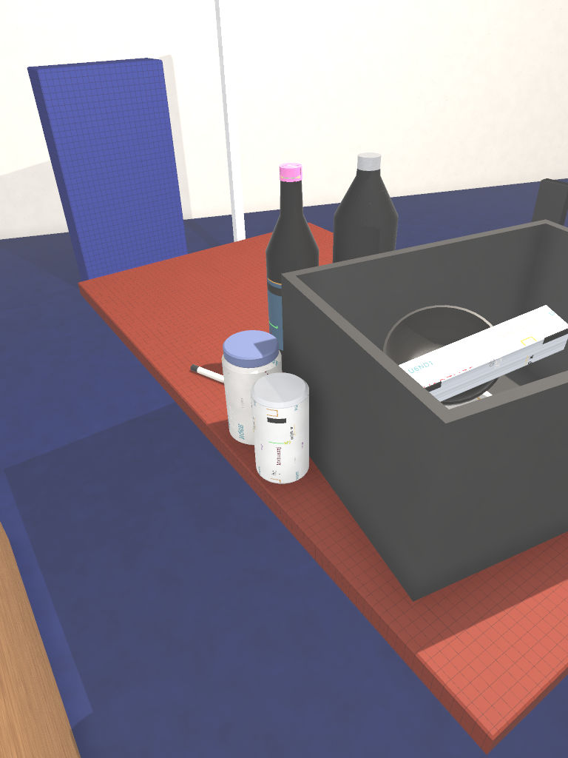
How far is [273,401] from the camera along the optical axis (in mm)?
589

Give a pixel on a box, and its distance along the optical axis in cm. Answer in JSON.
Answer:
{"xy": [489, 353], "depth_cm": 56.4}

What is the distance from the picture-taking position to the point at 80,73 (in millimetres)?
2068

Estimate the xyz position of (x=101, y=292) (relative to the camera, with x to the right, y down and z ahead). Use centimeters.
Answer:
(-37.1, -17.5, 110.9)

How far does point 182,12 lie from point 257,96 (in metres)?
0.553

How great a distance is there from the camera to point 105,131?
7.251 feet

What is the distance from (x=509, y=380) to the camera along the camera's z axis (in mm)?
815

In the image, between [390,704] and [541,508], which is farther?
[390,704]

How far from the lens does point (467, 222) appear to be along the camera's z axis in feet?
10.477

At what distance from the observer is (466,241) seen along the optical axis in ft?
2.292

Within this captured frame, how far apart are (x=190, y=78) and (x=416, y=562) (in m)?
3.115

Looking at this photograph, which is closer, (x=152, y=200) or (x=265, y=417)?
(x=265, y=417)

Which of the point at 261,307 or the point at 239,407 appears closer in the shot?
the point at 239,407

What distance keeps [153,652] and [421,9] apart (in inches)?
135.41

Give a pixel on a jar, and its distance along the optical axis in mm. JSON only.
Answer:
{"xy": [242, 372], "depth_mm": 644}

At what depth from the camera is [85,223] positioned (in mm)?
2331

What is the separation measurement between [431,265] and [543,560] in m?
0.366

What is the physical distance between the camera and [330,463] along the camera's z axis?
0.631 meters

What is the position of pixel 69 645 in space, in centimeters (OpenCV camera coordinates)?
(-44.5, 55.4, 113.2)
